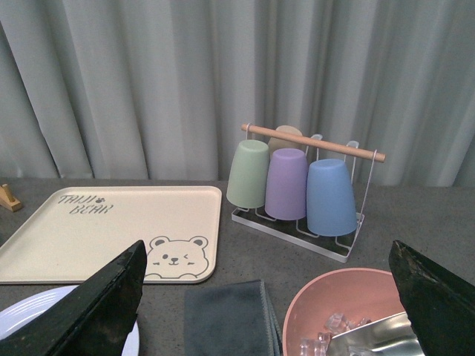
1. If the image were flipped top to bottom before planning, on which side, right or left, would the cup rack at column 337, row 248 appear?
right
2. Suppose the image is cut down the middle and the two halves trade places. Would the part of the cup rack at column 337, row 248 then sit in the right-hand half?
no
